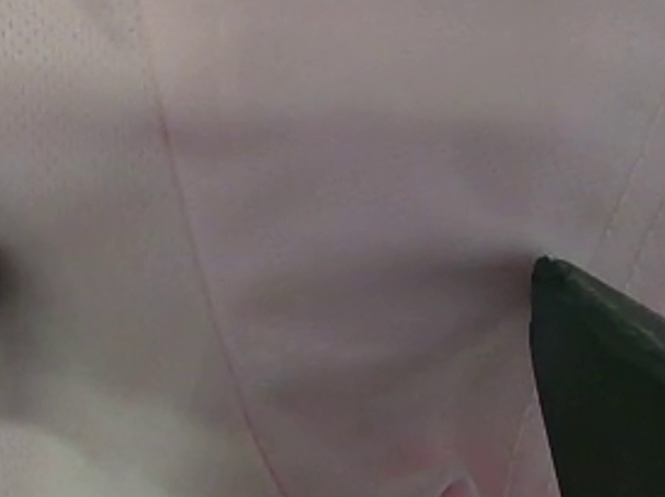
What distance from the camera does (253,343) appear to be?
6.01 inches

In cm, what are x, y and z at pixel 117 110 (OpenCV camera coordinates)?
(-3.2, -2.1, 14.0)

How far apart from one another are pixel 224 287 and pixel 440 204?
36 millimetres

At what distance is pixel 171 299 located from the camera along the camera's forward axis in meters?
0.151

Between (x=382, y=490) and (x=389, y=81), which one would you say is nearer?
(x=389, y=81)

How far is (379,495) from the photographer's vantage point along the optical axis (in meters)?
0.162

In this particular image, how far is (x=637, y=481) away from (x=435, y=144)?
5.8 centimetres

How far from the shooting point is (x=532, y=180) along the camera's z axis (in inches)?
5.84

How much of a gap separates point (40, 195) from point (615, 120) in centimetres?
8.9

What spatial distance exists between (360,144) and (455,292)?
0.095 ft

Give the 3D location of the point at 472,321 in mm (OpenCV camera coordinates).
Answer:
(22, 11, 155)

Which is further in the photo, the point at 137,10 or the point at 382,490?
the point at 382,490

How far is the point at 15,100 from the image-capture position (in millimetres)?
138

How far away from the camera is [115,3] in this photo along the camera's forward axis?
13.6 cm

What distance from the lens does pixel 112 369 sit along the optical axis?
15.5 centimetres

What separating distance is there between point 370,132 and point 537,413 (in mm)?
55

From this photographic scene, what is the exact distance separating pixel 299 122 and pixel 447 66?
0.024 meters

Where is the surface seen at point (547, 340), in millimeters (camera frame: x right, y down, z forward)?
(31, 13, 143)

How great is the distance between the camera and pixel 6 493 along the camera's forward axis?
0.162 meters

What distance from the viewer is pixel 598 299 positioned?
0.125 metres
